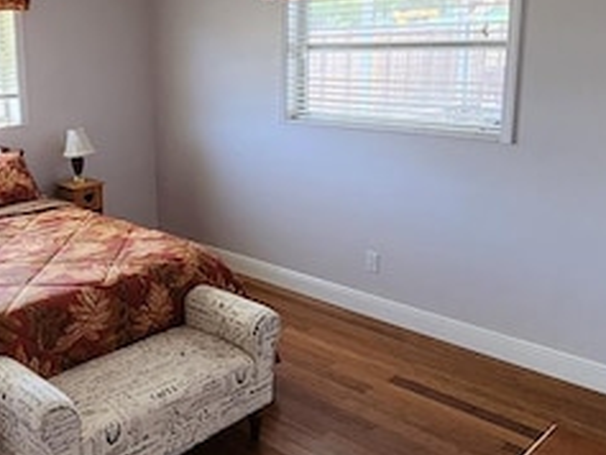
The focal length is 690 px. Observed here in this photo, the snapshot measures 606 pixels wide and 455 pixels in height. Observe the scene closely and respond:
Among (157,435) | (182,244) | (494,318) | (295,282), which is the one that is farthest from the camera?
(295,282)

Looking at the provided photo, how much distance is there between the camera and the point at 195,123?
4.54 meters

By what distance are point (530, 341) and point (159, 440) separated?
1.92m

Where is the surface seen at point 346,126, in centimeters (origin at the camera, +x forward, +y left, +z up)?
(383, -20, 55)

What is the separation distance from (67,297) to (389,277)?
6.29 feet

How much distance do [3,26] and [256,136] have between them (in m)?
1.69

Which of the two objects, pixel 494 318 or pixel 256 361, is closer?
pixel 256 361

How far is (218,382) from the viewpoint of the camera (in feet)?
8.18

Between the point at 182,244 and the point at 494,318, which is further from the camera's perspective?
the point at 494,318

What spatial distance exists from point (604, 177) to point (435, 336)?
1.12 meters

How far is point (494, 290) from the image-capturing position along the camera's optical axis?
3.57 m

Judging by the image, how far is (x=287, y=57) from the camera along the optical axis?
12.9ft

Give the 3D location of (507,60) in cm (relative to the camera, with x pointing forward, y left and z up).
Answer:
(326, -86, 75)

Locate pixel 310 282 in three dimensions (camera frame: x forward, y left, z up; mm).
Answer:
(4194, -3, -313)

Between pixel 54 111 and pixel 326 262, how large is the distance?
6.30ft

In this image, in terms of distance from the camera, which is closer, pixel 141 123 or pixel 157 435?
pixel 157 435

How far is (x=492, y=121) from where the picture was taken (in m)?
3.40

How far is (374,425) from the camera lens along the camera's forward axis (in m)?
2.95

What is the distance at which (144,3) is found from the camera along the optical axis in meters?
4.49

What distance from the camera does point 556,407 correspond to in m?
3.22

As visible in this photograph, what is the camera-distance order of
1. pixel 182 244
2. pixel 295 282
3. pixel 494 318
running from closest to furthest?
pixel 182 244 < pixel 494 318 < pixel 295 282

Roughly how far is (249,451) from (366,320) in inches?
53.6

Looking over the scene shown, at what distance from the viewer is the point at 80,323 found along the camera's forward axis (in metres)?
2.47
